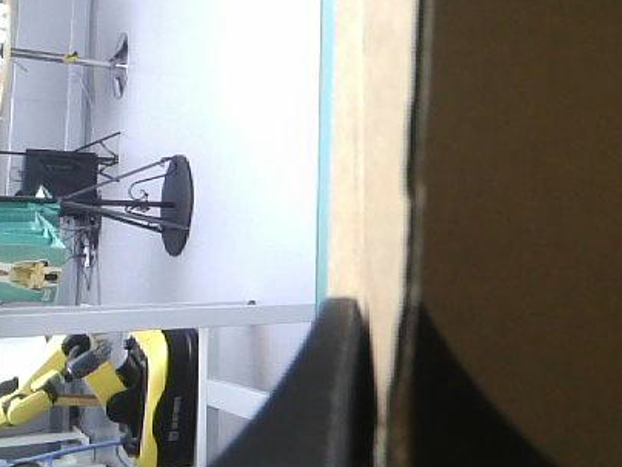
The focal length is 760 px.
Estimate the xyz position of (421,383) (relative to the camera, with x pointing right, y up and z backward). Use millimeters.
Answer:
(13, -17, -90)

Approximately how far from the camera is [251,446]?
80mm

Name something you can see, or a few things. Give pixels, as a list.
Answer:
- box (621, 128)

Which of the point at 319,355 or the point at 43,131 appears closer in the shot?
the point at 319,355

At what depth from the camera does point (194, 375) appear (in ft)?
11.259

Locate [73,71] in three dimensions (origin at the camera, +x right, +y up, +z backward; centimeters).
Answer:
(-168.9, 115.9, -550.1)

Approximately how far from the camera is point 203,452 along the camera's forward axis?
3.343 m

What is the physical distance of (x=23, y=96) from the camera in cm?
532.9

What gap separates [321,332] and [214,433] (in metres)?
3.390

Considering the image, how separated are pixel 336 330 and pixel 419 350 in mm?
13

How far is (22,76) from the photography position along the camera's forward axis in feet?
17.475

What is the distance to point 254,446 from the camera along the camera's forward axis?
80 millimetres

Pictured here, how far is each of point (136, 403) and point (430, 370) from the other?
11.764 ft

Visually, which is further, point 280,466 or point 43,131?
point 43,131

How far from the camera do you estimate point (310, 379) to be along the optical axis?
93 mm

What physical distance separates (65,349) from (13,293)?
356 millimetres

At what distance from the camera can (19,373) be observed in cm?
370.8
